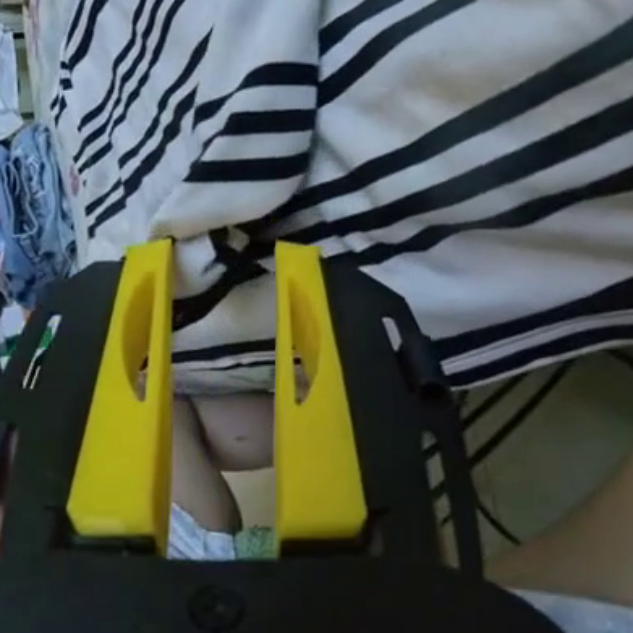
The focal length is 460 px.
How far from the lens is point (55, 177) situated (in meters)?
0.64

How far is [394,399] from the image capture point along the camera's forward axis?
3.27 inches

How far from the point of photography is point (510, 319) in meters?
0.15

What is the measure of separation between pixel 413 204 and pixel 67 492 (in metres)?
0.12

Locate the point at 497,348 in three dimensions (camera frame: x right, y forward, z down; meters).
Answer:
(0.066, 0.163, 0.013)

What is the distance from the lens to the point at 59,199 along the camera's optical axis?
634 mm

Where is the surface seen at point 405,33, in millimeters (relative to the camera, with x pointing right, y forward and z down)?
(29, 118, -81)

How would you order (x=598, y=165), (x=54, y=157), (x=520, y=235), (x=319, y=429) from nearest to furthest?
(x=319, y=429) < (x=598, y=165) < (x=520, y=235) < (x=54, y=157)

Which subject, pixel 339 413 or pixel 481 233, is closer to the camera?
pixel 339 413

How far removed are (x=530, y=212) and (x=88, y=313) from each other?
0.381ft

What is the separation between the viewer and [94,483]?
2.44 inches

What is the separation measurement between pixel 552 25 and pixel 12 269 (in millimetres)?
720

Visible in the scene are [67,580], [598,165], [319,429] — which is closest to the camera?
[67,580]

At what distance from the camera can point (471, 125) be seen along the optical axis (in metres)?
0.12

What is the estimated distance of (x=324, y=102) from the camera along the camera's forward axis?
15.2cm

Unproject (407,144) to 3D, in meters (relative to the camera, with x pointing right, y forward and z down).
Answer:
(0.030, 0.135, -0.052)

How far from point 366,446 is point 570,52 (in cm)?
9.7

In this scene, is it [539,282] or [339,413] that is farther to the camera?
[539,282]

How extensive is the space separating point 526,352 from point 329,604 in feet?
0.44

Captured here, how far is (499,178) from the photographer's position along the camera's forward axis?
4.72 inches

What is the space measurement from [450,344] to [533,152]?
0.08 metres

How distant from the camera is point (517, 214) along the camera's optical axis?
0.12 m
